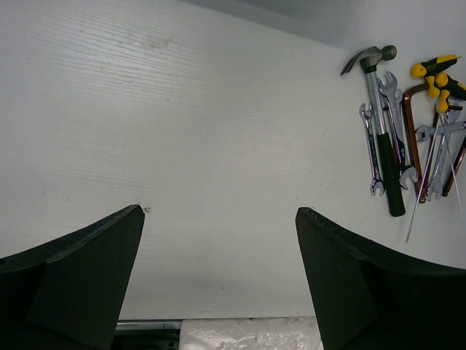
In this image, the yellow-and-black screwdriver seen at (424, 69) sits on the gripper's right.
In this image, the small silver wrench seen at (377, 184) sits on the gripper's right.
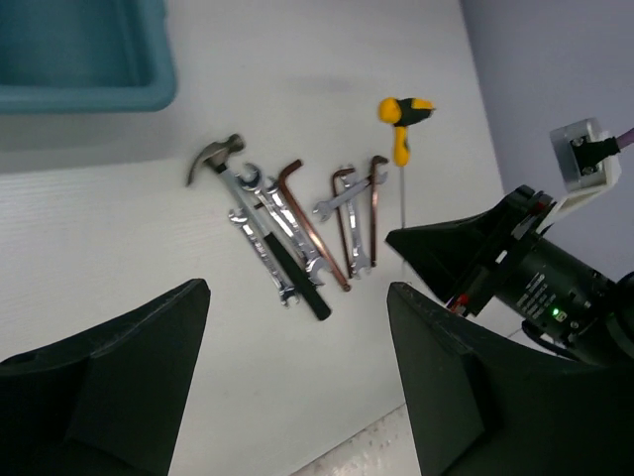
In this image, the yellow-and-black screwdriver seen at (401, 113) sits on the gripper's right.
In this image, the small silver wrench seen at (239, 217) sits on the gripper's left.
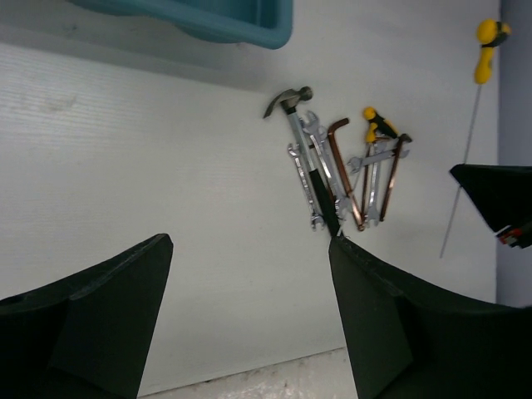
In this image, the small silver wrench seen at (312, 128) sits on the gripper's right.
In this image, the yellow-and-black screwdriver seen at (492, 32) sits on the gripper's right.
